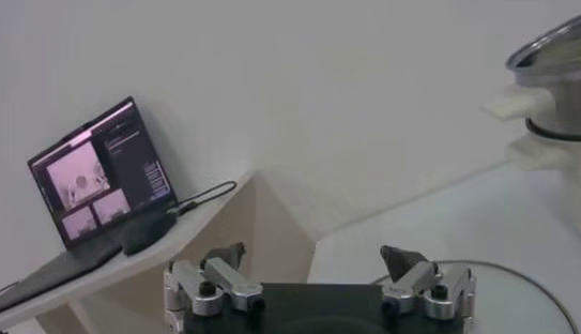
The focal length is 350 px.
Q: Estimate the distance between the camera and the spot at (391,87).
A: About 66.0 centimeters.
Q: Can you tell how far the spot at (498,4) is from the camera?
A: Looks like 58.1 centimeters.
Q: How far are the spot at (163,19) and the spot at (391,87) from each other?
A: Looks like 48.3 centimeters.
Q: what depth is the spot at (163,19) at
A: I'd say 72.8 centimeters.
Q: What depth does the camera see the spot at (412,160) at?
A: Looks like 68.7 centimeters.
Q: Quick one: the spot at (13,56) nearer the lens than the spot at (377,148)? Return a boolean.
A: False
